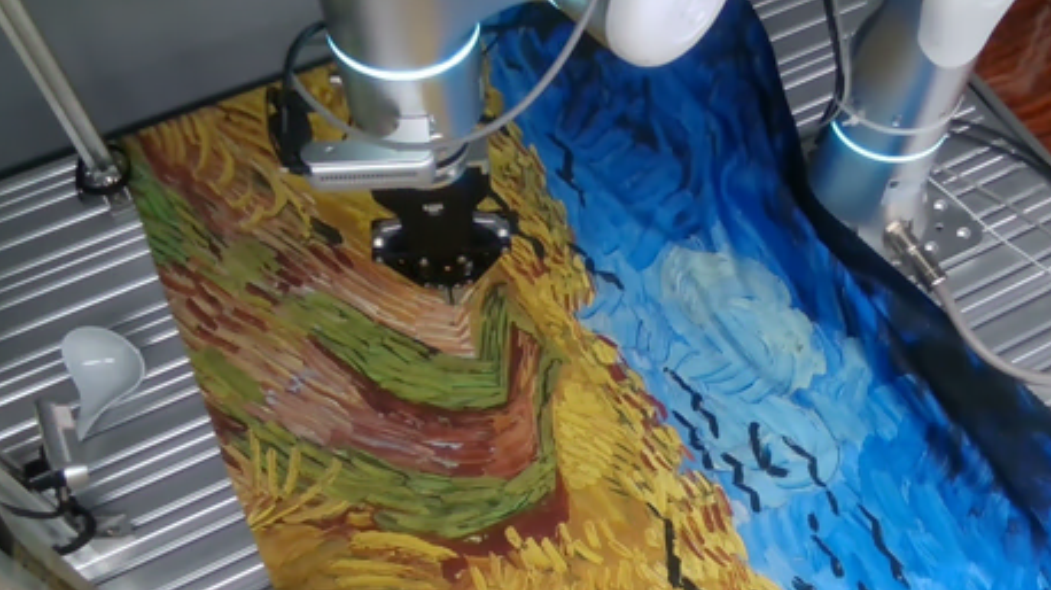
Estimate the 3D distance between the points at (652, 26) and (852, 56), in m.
0.462
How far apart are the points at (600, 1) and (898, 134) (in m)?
0.511
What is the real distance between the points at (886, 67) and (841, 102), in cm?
8.7
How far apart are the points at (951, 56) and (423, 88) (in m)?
0.517
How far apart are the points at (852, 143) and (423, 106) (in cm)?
53.6
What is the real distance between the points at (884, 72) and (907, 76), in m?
0.022
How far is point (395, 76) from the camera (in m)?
0.683
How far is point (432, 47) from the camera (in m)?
0.666
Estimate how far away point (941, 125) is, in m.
1.056
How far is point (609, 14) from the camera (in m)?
0.629
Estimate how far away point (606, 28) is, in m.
0.638
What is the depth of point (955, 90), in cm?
101.5
